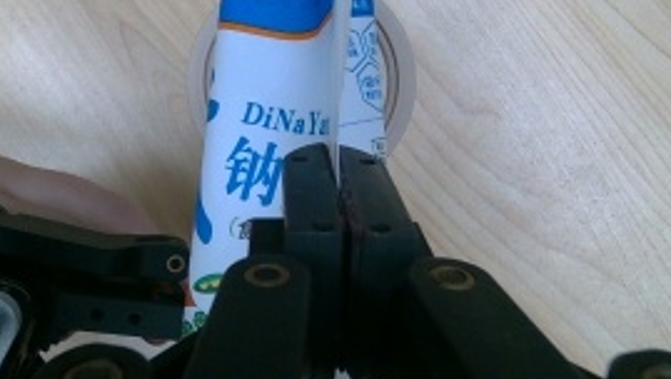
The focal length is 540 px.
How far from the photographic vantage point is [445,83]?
0.282 m

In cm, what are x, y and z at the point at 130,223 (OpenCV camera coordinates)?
(-7.1, 1.2, 18.2)

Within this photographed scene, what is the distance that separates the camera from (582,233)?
0.289 meters

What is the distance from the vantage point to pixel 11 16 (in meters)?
0.266

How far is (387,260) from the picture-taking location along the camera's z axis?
0.081 m

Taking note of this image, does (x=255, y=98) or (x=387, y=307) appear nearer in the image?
(x=387, y=307)

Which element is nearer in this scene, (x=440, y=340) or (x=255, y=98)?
(x=440, y=340)

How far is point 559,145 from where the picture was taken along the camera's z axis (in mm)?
287

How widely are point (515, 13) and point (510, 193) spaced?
0.092m

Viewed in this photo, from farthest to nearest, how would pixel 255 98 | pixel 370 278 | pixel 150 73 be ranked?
pixel 150 73, pixel 255 98, pixel 370 278

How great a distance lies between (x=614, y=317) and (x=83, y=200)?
0.262 metres

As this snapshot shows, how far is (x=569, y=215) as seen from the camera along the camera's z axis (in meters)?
0.289

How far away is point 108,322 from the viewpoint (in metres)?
0.143

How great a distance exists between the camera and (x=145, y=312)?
0.145 meters

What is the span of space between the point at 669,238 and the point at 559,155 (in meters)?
0.070

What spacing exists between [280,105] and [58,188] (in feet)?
0.306

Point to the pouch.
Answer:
[275, 86]

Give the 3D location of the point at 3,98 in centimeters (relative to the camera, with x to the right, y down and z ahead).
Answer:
(-17.5, -4.8, 26.8)
